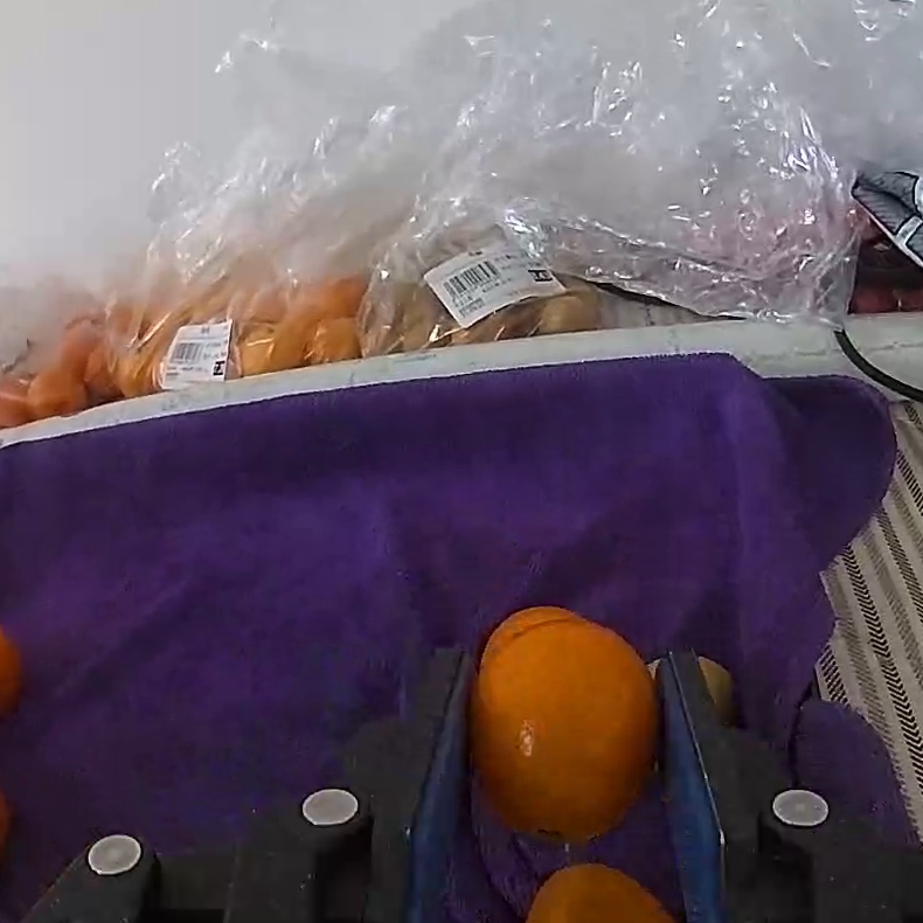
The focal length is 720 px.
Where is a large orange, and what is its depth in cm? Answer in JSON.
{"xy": [566, 719], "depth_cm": 10.1}
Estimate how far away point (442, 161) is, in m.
0.320
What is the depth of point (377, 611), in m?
0.197
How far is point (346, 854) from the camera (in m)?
0.071
